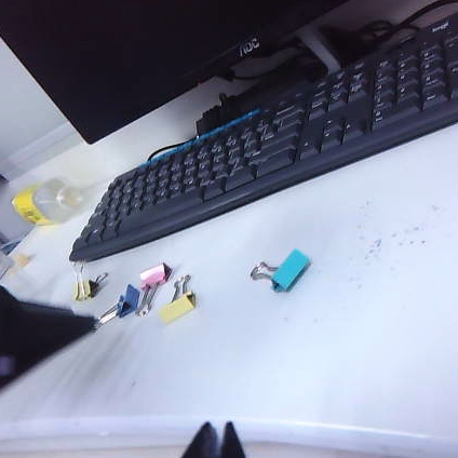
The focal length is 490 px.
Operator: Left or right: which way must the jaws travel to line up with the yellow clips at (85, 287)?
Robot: Going by the photo, left.
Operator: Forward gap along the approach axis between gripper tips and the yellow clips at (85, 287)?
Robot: About 305 mm.
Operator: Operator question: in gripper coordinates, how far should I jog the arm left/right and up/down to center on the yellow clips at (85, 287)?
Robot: It's 169 mm left and 200 mm down in the gripper's frame.
